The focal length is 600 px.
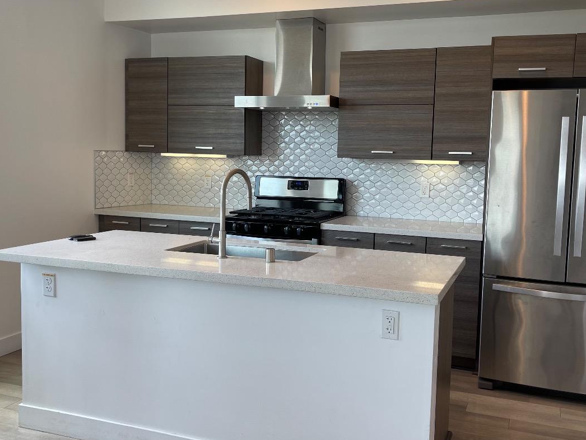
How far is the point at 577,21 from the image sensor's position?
4102mm

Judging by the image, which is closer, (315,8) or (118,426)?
(118,426)

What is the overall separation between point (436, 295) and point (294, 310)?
25.5 inches

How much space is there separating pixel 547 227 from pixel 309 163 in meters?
2.07

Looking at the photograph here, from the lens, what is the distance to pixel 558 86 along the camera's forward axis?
4.21 meters

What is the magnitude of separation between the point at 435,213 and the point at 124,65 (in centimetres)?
293

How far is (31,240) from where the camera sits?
444 centimetres

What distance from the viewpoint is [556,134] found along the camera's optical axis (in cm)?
351

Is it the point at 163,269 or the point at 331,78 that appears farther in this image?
the point at 331,78

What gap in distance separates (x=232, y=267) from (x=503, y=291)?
1927 mm

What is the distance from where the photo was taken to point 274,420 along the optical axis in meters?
2.67

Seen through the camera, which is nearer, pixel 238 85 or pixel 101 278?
pixel 101 278

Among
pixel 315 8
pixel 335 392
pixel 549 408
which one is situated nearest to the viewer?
pixel 335 392

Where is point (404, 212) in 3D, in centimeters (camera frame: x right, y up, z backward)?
(88, 6, -475)

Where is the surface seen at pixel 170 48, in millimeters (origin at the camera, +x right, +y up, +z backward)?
(-1108, 1553, -5443)

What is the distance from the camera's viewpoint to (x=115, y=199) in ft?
17.2

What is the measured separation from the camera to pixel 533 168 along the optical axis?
3.59 m

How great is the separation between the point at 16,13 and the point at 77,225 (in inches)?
64.4

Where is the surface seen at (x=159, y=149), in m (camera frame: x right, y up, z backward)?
(-1.14, 0.61, -5.15)

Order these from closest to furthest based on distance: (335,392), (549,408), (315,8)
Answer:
(335,392) < (549,408) < (315,8)

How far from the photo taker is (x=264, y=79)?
16.8 ft

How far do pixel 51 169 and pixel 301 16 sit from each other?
222 centimetres

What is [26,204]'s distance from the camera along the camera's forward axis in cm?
437
